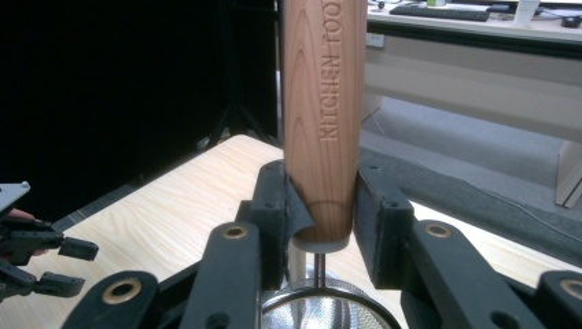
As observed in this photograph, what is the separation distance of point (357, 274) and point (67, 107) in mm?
1013

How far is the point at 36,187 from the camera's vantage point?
937mm

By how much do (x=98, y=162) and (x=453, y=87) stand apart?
1.729 meters

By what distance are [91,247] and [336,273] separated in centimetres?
32.2

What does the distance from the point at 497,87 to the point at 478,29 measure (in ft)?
1.531

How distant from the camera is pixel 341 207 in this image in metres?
0.093

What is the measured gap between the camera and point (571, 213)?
5.312 feet

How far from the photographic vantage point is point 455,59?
1.547m

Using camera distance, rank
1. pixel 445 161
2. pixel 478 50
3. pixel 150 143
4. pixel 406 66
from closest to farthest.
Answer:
pixel 150 143, pixel 478 50, pixel 406 66, pixel 445 161

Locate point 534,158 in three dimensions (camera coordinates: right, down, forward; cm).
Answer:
(167.6, -4.1, 203.1)

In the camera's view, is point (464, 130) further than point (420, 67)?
Yes

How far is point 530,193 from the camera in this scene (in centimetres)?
175.0

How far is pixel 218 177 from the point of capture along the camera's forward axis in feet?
1.956

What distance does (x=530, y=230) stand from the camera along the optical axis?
153.0cm

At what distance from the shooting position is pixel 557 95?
1.383 m

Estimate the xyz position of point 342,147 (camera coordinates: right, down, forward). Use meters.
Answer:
(0.015, -0.005, 0.088)

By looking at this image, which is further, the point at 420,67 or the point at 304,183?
the point at 420,67

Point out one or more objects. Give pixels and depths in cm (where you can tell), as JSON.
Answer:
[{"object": "handle", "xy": [323, 115], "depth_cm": 8.5}, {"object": "round steel strainer", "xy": [323, 310]}]
